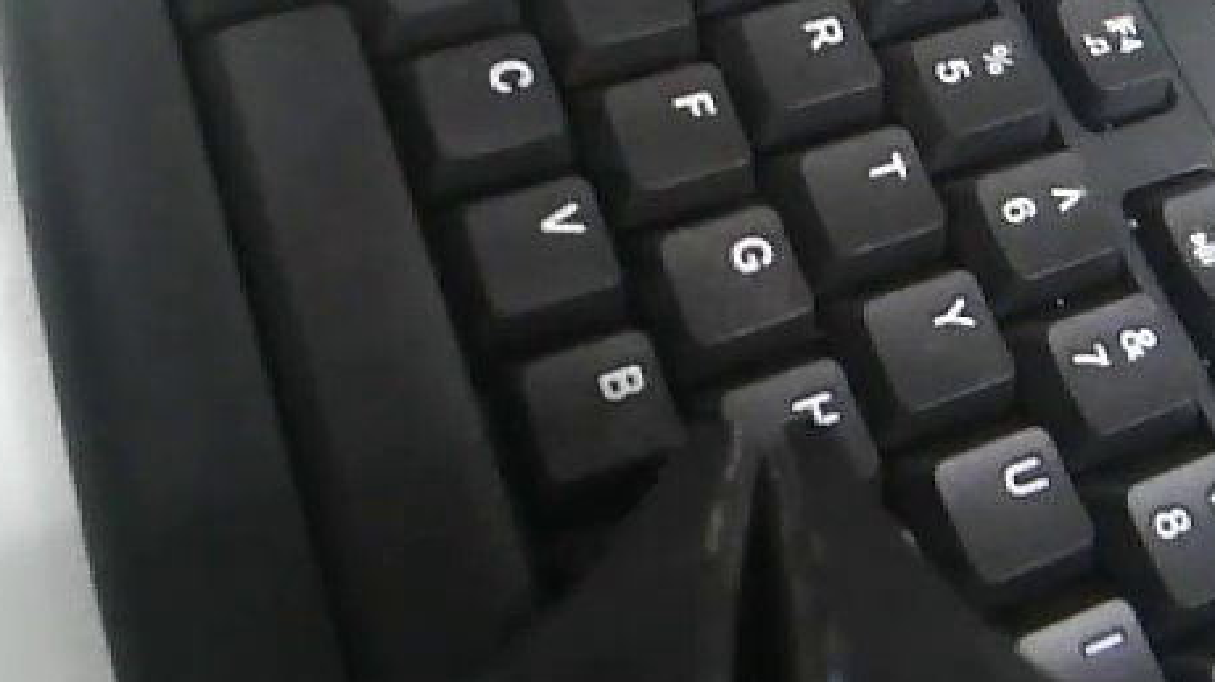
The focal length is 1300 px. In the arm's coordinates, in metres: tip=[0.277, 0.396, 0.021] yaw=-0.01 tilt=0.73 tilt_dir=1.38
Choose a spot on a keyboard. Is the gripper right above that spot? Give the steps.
Keyboard: pixel (666, 35)
Going straight down, the gripper lands at: (732, 595)
Error right in the image ≈ -0.009 m
Error up in the image ≈ 0.064 m
Image right, in the arm's axes = (cos(yaw), sin(yaw)) = (cos(-0.01), sin(-0.01)) = (1.000, -0.010)
Image up, in the arm's axes = (-sin(yaw), cos(yaw)) = (0.010, 1.000)
Move = error right × image right + error up × image up = -0.009 × (1.000, -0.010) + 0.064 × (0.010, 1.000) = (-0.008, 0.064) m
Goal = tip + move = (0.277, 0.396) + (-0.008, 0.064) = (0.269, 0.460) m
Length of the move = √((-0.008)² + 0.064²) = 0.064 m
Lined up (within 0.02 m)? 0.064 ≥ 0.02, so no
